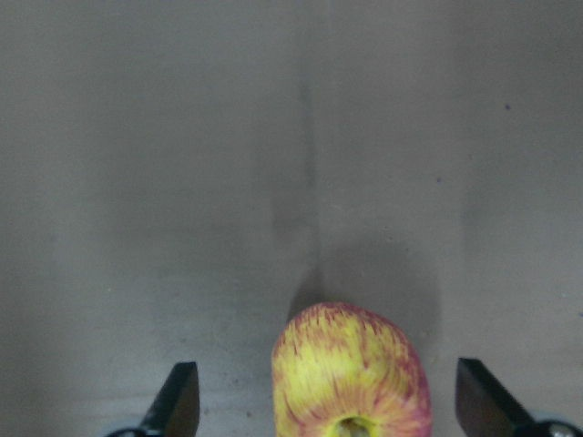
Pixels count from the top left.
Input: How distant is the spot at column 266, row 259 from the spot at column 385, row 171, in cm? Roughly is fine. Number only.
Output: 7
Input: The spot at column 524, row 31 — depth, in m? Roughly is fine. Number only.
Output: 0.20
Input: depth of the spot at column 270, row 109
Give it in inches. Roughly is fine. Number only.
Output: 8
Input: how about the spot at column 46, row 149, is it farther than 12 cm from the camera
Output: yep
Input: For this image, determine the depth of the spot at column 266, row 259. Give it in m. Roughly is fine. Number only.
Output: 0.21
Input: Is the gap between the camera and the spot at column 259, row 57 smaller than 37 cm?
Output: yep
